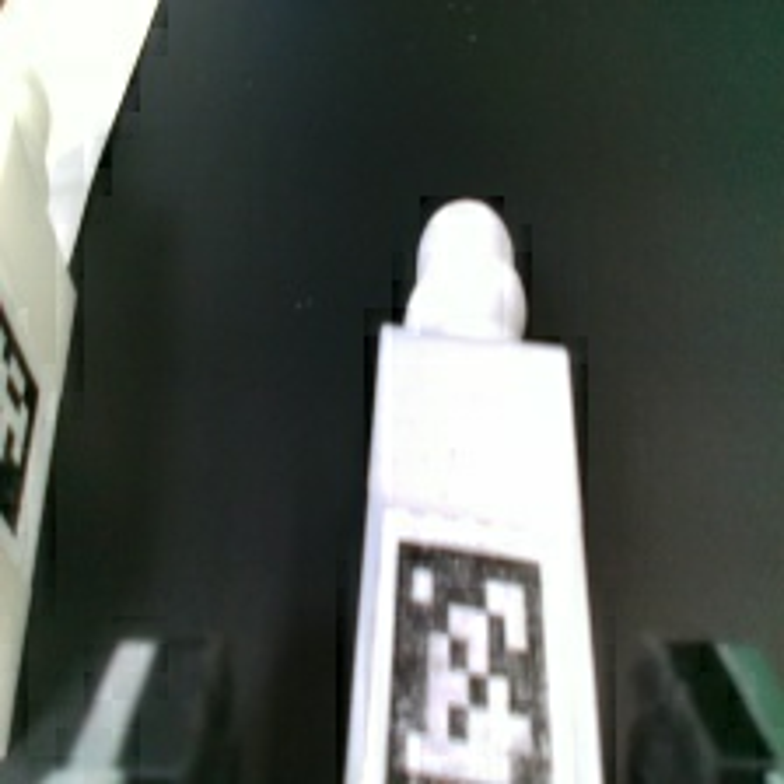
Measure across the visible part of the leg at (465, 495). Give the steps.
Real size ≈ 2.9 cm
Opposite edges: (369, 495), (579, 495)
Size in pixels = 579 - 369 = 210 px
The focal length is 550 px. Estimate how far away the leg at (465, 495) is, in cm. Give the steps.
Distance = focal length · real size / size in pixels = 550 · 2.9 / 210 = 7.6 cm
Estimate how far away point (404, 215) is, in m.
0.146
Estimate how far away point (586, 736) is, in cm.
6.5
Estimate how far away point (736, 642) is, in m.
0.105
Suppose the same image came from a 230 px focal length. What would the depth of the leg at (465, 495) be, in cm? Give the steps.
Distance = focal length · real size / size in pixels = 230 · 2.9 / 210 = 3.2 cm
